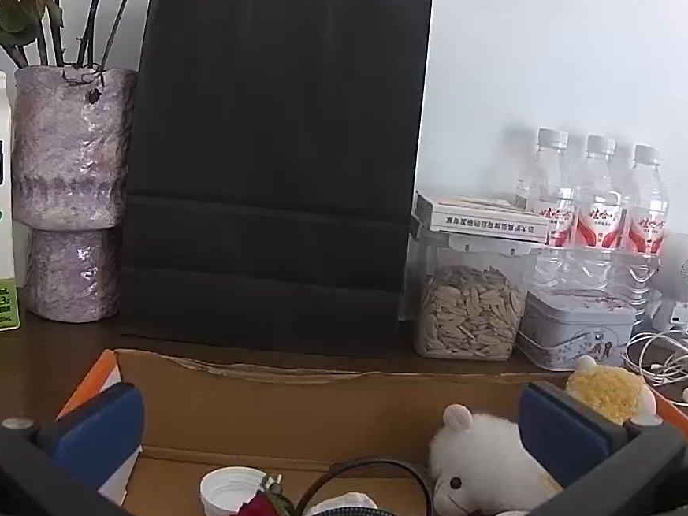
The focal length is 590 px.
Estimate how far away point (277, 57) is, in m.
0.488
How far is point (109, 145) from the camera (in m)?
0.497
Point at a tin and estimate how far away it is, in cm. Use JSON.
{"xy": [576, 332], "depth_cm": 51.9}
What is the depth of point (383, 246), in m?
0.513
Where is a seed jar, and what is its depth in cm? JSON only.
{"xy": [466, 299], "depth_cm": 52.2}
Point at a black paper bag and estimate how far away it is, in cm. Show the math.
Location: (273, 165)
Edge pixels: (134, 108), (418, 135)
Apparent span = √((418 - 134)² + (135 - 108)²) = 285 px
Real span ≈ 24.7 cm
Distance from the camera = focal length · real span / apparent span = 590 · 24.7 / 285 = 51.1 cm
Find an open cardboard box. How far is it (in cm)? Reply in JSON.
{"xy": [336, 393], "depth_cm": 33.0}
